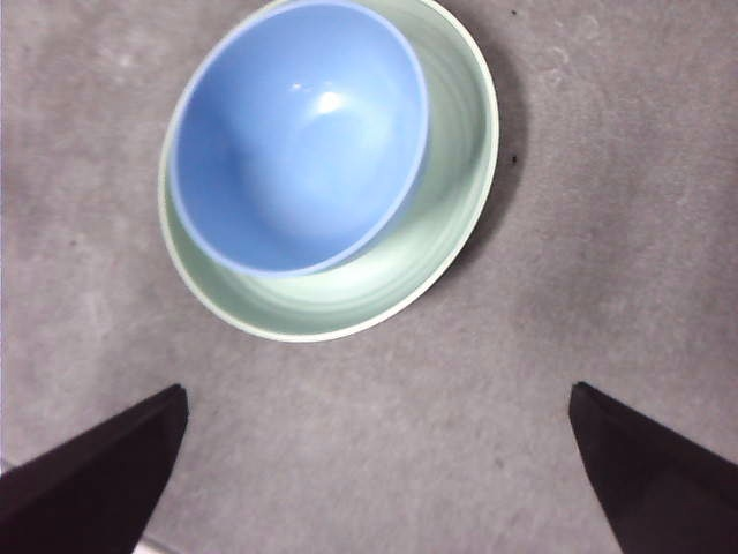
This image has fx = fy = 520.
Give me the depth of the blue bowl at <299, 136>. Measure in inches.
It's 12.2 in away.
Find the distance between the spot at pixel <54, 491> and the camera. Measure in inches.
3.1 in.
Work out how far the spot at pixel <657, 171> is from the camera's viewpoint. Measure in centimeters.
Roughly 24.3 cm from the viewpoint.
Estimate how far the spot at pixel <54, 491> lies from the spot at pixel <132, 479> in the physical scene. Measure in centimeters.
Looks like 2.2 cm.
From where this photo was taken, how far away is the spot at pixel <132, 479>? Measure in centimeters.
Around 10.0 cm.
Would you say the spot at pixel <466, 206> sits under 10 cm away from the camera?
No
